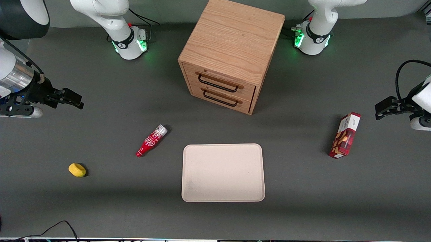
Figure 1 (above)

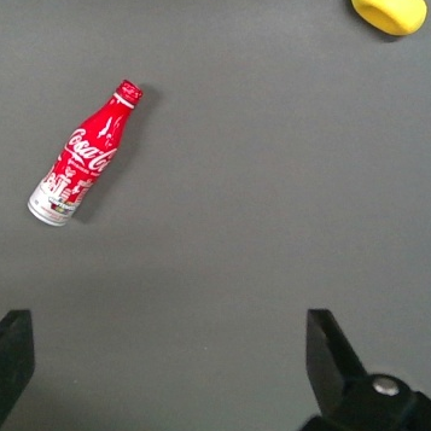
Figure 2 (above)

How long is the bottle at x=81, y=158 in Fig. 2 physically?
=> about 0.189 m
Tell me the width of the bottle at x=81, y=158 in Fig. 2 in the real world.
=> about 0.051 m
